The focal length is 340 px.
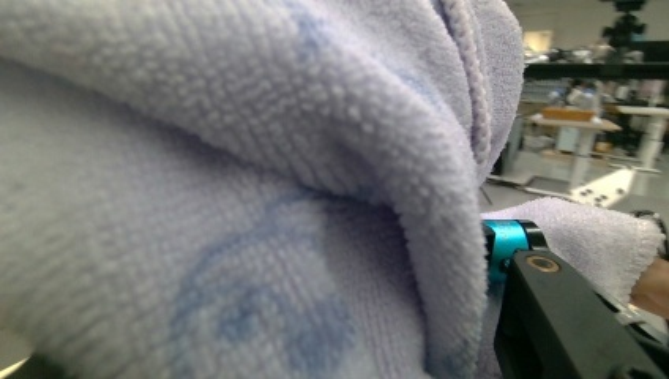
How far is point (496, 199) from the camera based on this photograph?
9.597 feet

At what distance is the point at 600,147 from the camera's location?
334.4 cm

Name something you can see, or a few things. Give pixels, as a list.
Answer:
- towel (239, 190)

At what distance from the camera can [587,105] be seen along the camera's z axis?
295.9 cm

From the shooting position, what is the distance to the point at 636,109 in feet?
11.332

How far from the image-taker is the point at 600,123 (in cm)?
291.8

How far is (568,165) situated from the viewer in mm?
3816

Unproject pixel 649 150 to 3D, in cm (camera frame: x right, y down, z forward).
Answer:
(304.9, -37.5, 329.8)

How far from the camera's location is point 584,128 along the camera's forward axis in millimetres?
3048

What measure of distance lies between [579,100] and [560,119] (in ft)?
0.685

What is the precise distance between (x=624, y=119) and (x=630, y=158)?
17.89 inches

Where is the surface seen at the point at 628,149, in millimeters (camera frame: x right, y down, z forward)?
(3009, -412, 3479)

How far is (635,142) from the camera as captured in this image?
347.8 cm
